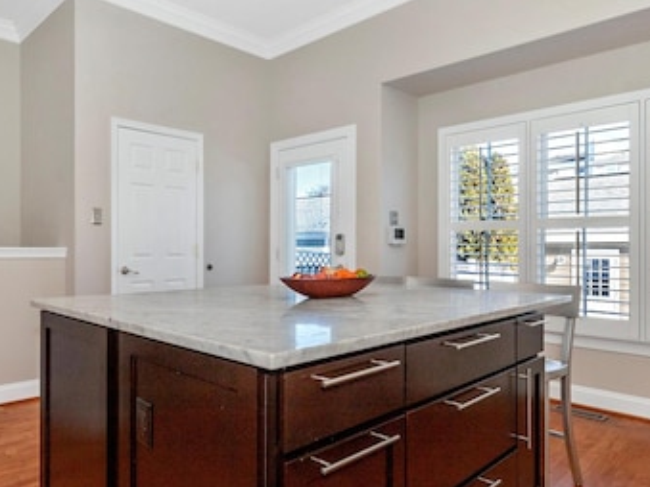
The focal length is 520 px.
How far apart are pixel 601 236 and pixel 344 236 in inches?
70.7

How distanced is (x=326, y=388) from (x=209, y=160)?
12.1 feet

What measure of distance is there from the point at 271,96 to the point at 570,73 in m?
2.50

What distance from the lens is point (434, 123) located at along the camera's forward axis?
4645 millimetres

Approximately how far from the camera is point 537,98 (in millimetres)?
4177

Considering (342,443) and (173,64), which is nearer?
(342,443)

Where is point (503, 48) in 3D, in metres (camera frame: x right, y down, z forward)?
(1.12, -1.28, 3.66)

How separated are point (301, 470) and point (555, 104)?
12.2 ft

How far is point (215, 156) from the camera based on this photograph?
4.59m

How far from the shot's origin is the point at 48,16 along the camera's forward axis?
151 inches

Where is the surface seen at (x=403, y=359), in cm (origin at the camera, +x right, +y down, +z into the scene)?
(19, 30, 141)

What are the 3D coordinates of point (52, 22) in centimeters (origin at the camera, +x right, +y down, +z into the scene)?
(-219, -178, 380)

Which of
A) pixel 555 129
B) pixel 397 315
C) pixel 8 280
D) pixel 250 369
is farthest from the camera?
pixel 555 129

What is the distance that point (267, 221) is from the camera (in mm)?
5060

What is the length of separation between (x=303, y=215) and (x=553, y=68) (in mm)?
2223

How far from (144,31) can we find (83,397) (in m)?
3.35

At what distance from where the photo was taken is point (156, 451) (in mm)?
1319

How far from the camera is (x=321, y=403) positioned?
116 cm

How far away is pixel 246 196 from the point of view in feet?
16.0

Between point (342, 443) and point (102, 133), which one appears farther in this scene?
point (102, 133)

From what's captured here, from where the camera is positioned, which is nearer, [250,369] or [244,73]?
[250,369]

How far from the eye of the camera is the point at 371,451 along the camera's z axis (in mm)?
1285

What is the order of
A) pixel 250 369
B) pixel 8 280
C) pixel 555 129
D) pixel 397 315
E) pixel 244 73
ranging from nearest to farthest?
pixel 250 369
pixel 397 315
pixel 8 280
pixel 555 129
pixel 244 73
